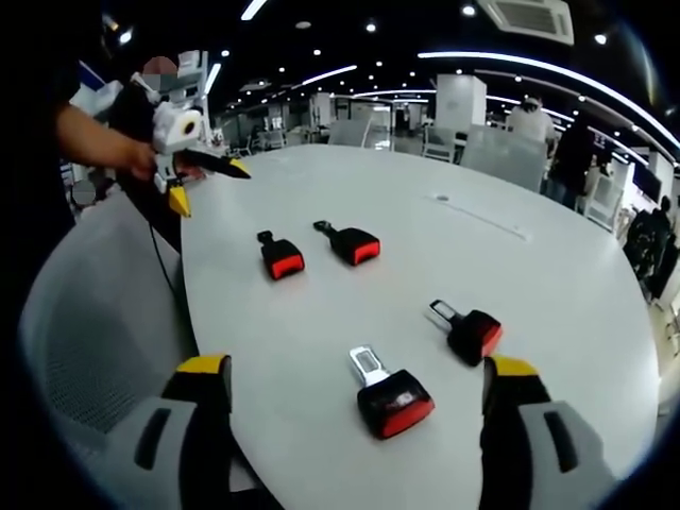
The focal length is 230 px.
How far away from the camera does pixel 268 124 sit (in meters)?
5.389

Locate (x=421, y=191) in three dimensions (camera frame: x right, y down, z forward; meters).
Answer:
(0.216, -0.199, 0.603)

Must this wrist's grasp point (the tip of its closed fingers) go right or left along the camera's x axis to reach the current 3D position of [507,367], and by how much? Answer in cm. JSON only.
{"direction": "right", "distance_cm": 6.9}

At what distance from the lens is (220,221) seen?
1.548 feet

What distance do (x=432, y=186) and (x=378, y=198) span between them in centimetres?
23.1

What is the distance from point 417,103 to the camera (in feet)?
15.838

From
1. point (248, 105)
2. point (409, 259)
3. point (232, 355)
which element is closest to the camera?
point (232, 355)

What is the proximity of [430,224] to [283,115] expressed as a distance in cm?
683.6

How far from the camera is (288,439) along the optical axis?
132mm

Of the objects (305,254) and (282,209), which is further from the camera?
(282,209)

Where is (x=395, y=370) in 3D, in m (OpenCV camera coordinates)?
(0.046, 0.102, 0.188)

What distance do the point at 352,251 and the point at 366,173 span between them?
56.8 cm

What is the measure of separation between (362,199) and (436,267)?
29.9 centimetres

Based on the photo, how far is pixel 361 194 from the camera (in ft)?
1.890

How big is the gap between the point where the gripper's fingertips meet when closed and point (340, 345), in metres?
0.091

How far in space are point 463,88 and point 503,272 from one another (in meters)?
4.962

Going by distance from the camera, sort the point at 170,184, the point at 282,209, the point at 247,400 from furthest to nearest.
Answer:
the point at 282,209 → the point at 170,184 → the point at 247,400

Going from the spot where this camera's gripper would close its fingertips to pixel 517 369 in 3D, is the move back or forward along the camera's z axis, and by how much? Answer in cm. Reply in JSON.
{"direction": "back", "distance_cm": 5.5}

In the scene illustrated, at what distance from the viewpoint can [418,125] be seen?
16.547ft

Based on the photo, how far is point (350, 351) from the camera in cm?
20.7

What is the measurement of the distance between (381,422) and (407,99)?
6.901 m

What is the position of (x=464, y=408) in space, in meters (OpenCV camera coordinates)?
(0.104, 0.130, 0.146)

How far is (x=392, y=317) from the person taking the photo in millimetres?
242

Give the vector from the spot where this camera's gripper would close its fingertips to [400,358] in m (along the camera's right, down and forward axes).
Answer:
(0.048, 0.033, 0.072)

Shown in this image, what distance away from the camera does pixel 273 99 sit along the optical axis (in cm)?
506.5

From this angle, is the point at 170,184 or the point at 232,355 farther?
the point at 170,184

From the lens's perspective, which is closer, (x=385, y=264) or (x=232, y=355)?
(x=232, y=355)
